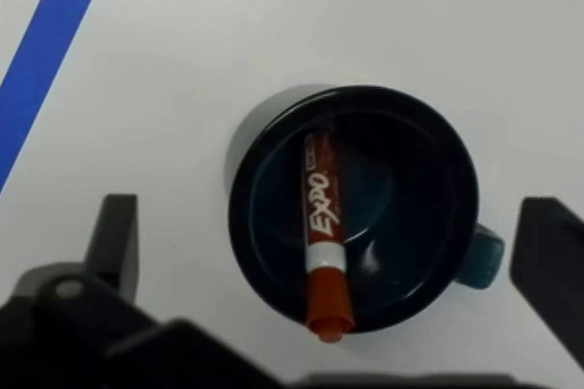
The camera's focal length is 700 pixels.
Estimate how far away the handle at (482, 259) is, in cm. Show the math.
Real size ≈ 2.6 cm
Opposite edges: (471, 287), (493, 233)
Size in pixels = √((493 - 471)² + (287 - 233)²) = 58 px
Distance from the camera = focal length × real size / size in pixels = 700 × 2.6 / 58 = 31.4 cm
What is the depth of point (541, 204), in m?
0.150
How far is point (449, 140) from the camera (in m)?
0.288
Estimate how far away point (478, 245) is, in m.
0.311
